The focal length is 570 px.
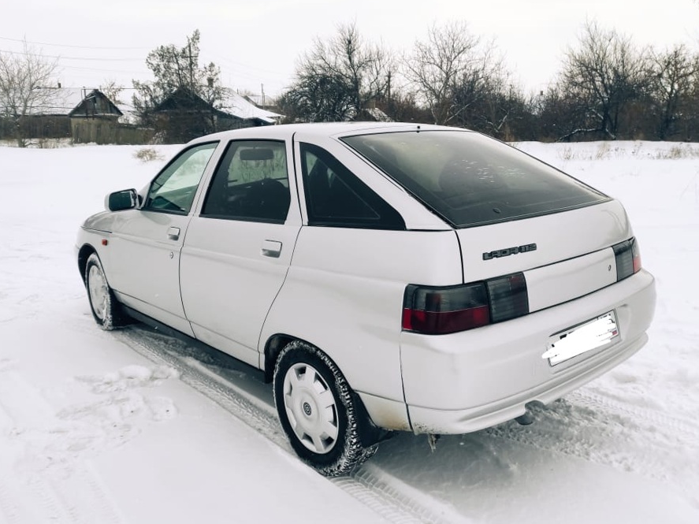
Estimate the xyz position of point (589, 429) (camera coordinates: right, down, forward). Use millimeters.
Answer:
(1313, 915, 3085)

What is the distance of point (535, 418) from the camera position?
10.7ft

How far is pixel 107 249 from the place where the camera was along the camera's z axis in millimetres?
4724

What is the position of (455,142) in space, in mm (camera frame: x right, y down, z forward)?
(630, -709, 3338)

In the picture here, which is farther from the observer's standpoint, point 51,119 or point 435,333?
point 51,119

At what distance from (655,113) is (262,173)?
104 feet

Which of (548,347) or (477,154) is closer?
(548,347)

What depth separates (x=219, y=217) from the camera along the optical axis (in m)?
3.43

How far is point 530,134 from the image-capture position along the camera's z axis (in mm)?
30469

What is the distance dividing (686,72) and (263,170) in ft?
105

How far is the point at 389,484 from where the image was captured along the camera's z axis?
2765mm

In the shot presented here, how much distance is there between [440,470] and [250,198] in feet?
5.87

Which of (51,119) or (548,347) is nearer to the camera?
(548,347)

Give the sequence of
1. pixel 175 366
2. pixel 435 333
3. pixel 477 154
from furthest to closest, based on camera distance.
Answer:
pixel 175 366
pixel 477 154
pixel 435 333

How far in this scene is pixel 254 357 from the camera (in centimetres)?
316

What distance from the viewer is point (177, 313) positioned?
150 inches

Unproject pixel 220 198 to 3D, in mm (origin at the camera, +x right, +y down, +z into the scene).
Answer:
(-789, -387, 3517)

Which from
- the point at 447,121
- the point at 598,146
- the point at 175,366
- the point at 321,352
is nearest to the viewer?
the point at 321,352

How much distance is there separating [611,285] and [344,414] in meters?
1.45

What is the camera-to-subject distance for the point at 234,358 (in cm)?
339

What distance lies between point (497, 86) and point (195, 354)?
29.0 metres

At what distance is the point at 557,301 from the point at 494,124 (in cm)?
2769

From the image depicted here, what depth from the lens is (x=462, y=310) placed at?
87.4 inches
